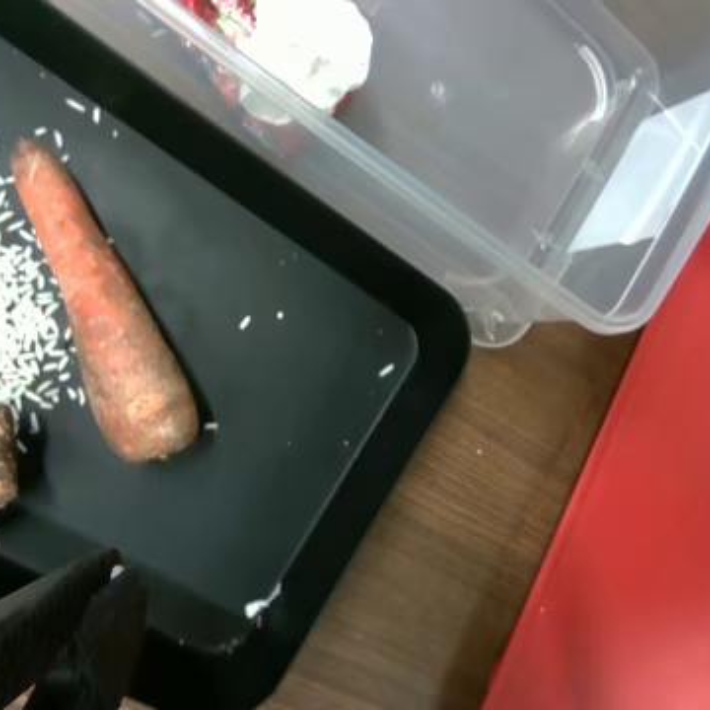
To hold on to the part of the black tray at <237, 519> with a single half-width crop, which side should I cut away, right or left?
Right.
Does the part of the black tray at <237, 519> lie within pixel columns width / 2 to width?
No.
